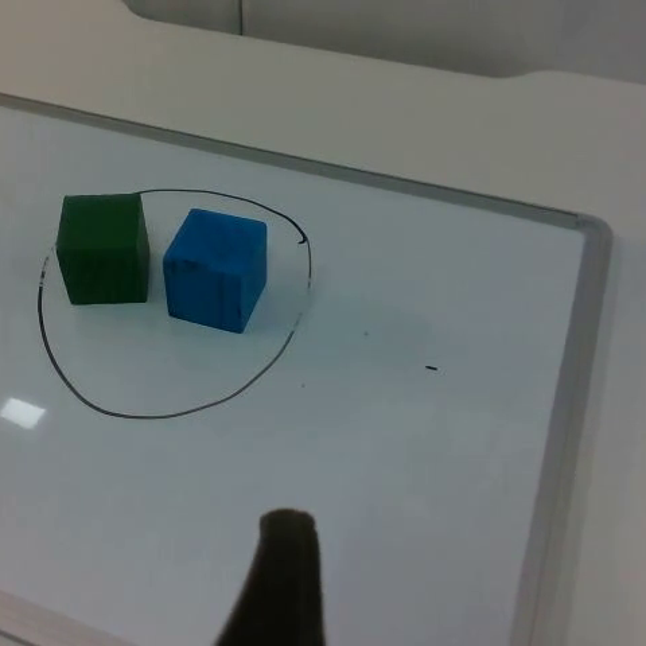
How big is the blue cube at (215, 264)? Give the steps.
True span: about 6.8 cm
Edge pixels: (203, 324), (226, 215)
Apparent span = sqrt((226 - 203)^2 + (324 - 215)^2) = 111 px
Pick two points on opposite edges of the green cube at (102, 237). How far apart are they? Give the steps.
True span: about 6.6 cm
Edge pixels: (101, 195), (104, 301)
Apparent span = sqrt((104 - 101)^2 + (301 - 195)^2) = 106 px
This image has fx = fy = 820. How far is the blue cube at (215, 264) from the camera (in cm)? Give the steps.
Depth = focal length * true span / apparent span = 820 * 6.8 / 111 = 50.2 cm
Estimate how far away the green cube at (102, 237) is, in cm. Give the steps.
Depth = focal length * true span / apparent span = 820 * 6.6 / 106 = 51.1 cm
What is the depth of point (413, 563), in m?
0.402
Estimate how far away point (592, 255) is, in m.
0.546
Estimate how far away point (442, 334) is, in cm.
50.2
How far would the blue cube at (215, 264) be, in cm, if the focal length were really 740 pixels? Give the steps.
Depth = focal length * true span / apparent span = 740 * 6.8 / 111 = 45.3 cm
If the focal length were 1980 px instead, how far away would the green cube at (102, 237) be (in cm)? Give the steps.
Depth = focal length * true span / apparent span = 1980 * 6.6 / 106 = 123.3 cm
